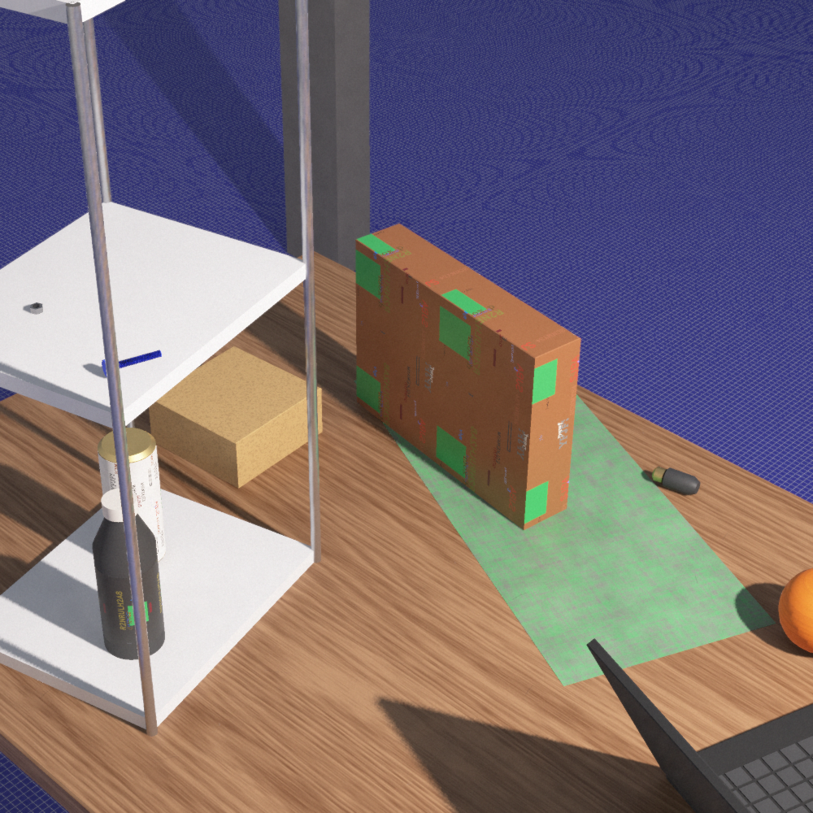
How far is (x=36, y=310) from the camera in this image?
1.346 m

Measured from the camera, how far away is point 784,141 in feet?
13.397

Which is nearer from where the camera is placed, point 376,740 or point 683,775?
point 683,775

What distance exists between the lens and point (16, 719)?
4.707 feet

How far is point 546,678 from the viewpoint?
1.483 metres

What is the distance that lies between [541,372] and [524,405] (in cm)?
4.1

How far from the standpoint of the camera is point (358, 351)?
1.791 metres

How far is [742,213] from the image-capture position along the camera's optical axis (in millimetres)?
3778

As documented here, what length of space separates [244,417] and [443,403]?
0.674 ft

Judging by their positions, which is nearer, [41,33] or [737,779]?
[737,779]

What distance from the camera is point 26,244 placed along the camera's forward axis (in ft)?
11.899

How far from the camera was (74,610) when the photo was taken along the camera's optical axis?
152.8cm

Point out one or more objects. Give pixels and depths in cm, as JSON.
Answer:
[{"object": "bottle", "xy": [119, 582], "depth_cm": 142.4}, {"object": "plug", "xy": [676, 480], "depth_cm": 169.5}]

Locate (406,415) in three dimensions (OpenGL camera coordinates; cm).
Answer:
(0.0, -1.0, -175.7)

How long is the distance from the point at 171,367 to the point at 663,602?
55.2 cm

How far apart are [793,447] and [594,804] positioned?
1.785 m

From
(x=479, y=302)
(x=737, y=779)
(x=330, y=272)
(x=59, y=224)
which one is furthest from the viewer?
(x=59, y=224)

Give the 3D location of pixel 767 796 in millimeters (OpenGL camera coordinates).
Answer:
(295, -318, -1357)
